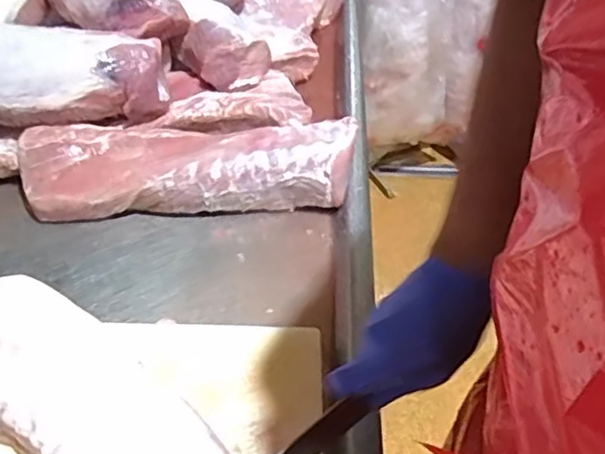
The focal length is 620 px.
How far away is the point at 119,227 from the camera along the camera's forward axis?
2.459 ft

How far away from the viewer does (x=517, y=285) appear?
0.272m

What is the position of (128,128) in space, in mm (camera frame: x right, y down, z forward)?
(-222, -125, 788)

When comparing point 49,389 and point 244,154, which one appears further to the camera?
point 244,154

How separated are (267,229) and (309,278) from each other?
10.1 centimetres

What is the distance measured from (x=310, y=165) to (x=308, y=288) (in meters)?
0.150

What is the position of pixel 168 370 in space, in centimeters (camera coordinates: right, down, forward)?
(-12.0, 12.8, 54.2)

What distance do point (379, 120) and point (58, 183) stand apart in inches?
50.95

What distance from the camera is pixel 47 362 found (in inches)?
20.28

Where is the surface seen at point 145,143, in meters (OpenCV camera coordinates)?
(-0.195, -0.103, 0.768)

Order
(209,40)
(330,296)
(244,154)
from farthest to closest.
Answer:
(209,40) > (244,154) > (330,296)

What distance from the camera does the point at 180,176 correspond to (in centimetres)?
72.8

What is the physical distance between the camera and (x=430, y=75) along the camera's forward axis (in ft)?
6.143

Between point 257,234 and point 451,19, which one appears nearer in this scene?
point 257,234

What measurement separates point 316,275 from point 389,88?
1.277m

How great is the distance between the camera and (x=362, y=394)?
45.3 centimetres

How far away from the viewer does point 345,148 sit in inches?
28.92

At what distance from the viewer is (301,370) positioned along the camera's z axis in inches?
22.36

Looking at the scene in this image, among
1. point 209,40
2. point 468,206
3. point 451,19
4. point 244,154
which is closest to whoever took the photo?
point 468,206

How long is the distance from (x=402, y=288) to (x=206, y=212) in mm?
345

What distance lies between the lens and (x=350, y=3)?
116.6 cm

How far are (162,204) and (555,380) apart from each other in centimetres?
57.8
